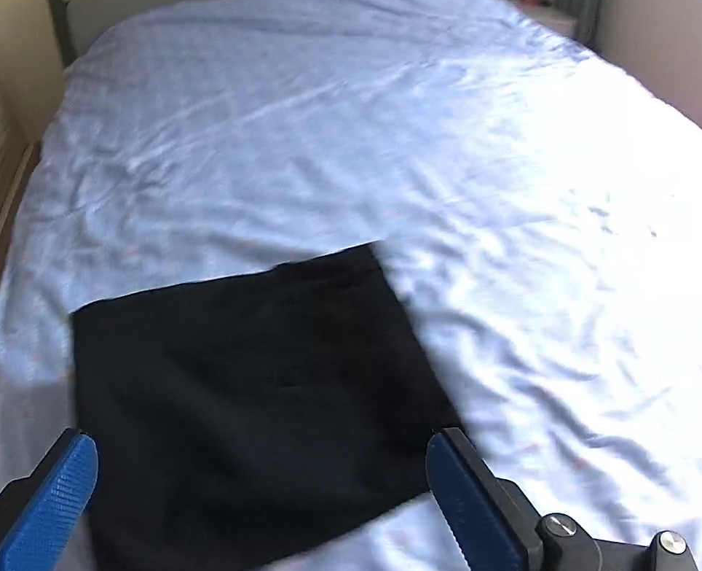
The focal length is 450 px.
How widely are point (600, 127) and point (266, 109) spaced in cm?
72.4

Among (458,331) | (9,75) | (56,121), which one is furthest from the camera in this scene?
(9,75)

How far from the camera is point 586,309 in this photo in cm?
51.6

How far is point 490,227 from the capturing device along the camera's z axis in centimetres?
59.5

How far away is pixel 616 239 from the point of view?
603 millimetres

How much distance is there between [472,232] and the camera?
588 mm

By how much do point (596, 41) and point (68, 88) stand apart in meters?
2.482

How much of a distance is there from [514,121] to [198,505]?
841 mm

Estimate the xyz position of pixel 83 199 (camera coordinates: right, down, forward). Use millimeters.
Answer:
(-446, -154, 653)

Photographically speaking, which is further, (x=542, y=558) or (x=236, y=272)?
(x=236, y=272)

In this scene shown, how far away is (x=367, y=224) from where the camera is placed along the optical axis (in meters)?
0.591

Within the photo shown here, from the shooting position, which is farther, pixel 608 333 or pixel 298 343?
pixel 608 333

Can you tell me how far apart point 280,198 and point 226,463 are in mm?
402

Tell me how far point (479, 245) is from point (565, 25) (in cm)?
214.8

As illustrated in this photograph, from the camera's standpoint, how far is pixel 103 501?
0.947ft

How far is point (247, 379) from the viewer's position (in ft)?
1.216

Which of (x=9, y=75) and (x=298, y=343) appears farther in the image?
(x=9, y=75)

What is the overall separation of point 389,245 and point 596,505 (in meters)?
0.392

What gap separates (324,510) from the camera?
311 mm

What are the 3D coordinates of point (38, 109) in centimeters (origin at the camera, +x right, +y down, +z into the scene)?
(-142.0, -87.4, 161.5)

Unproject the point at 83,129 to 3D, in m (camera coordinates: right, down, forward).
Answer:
(-0.581, -0.364, 0.832)

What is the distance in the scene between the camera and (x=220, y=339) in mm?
391

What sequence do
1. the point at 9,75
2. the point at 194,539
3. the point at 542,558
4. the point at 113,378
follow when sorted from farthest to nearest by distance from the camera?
the point at 9,75, the point at 113,378, the point at 194,539, the point at 542,558
